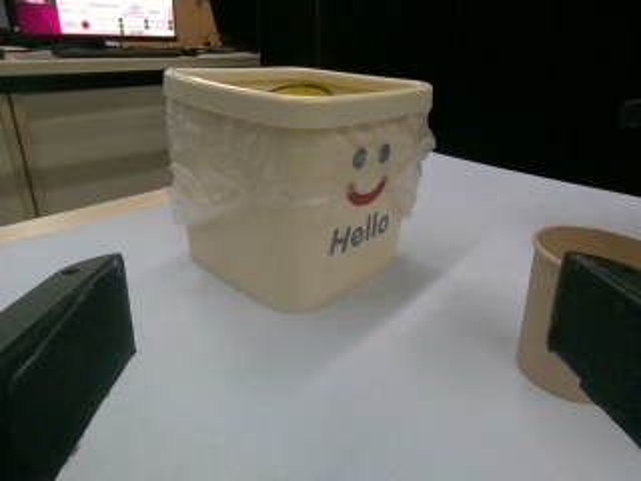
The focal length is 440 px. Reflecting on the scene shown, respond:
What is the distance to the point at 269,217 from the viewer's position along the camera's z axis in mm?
269

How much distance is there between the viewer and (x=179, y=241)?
15.27 inches

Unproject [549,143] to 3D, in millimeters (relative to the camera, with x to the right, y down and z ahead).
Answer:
(596, -254, 1162)

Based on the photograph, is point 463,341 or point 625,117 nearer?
point 463,341

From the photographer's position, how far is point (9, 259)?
1.120 feet

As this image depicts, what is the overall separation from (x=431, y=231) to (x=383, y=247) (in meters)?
0.11

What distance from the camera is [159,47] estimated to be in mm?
1709

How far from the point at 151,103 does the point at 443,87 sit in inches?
39.41

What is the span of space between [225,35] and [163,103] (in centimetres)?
74.8

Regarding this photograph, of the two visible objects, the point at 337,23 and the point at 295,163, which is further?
the point at 337,23

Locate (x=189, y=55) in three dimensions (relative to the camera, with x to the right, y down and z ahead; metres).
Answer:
(-0.517, -0.731, 1.674)

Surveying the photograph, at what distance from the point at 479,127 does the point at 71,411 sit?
1.36 meters

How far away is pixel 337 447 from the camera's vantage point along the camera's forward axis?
0.20m

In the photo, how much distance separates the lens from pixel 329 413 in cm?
22.4

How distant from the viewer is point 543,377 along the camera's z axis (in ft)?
0.82

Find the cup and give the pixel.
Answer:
(541, 327)

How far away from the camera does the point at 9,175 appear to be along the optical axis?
1.25 m

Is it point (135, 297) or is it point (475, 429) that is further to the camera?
point (135, 297)
